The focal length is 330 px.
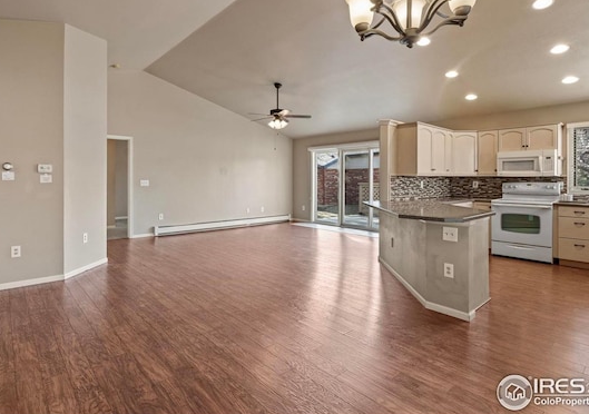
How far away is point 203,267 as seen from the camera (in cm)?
446

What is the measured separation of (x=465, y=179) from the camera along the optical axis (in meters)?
6.45

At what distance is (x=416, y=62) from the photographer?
458 centimetres

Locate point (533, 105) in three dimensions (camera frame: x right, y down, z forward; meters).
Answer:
(3.85, -1.66, 5.42)

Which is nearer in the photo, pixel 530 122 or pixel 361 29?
pixel 361 29

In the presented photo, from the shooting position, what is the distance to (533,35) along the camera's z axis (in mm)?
3685

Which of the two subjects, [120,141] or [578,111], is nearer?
[578,111]

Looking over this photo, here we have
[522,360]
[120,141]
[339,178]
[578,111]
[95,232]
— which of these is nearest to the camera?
[522,360]

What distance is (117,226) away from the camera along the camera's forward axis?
7.71m

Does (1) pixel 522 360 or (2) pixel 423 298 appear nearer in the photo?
(1) pixel 522 360

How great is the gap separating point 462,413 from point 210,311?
204 cm

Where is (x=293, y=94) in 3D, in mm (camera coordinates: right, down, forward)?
(-35, -2206, 6251)

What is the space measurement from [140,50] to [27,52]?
6.14ft

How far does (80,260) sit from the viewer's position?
407 centimetres

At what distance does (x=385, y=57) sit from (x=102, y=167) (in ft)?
13.9

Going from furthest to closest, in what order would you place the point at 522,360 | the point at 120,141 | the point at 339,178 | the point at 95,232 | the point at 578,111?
the point at 339,178
the point at 120,141
the point at 578,111
the point at 95,232
the point at 522,360

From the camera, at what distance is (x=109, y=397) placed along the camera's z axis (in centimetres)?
175

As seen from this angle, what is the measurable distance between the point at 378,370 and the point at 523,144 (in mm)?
5011

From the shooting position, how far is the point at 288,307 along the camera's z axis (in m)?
3.09

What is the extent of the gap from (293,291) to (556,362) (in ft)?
7.07

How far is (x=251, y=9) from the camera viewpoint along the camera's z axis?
3.90m

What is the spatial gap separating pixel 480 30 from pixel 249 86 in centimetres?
386

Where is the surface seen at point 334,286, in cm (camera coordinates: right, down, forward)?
(44, 89, 373)
